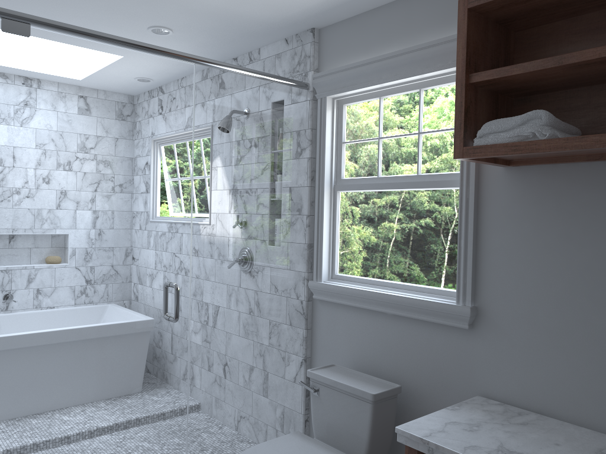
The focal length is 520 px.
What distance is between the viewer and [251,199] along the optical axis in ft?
20.0

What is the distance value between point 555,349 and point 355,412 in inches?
35.5

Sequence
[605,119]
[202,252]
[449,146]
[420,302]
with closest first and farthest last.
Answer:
[605,119] < [420,302] < [202,252] < [449,146]

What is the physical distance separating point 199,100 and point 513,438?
5.96 meters

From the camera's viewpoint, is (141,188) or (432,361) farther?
(141,188)

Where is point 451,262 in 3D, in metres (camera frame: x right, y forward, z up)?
(3.94, 13.91, -0.93)

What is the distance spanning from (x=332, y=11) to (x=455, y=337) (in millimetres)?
1720

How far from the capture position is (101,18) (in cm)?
287

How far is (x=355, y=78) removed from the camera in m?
2.69

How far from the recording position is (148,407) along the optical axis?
16.3 feet

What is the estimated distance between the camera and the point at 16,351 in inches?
182

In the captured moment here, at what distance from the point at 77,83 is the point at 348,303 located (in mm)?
5595

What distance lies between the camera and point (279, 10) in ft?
8.85

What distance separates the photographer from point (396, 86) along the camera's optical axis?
101 inches

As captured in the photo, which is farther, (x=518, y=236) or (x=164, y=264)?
(x=164, y=264)

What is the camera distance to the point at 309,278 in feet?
9.73

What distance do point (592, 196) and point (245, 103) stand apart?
5392mm

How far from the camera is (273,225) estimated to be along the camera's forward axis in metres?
6.01

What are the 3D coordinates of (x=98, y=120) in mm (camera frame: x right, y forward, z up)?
(-2652, 6807, 1378)

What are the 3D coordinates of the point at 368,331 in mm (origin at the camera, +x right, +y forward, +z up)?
(331, 2660, -529)

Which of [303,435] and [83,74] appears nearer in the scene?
[303,435]

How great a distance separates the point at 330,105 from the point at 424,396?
5.18ft

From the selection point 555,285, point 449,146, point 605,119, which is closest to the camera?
point 605,119
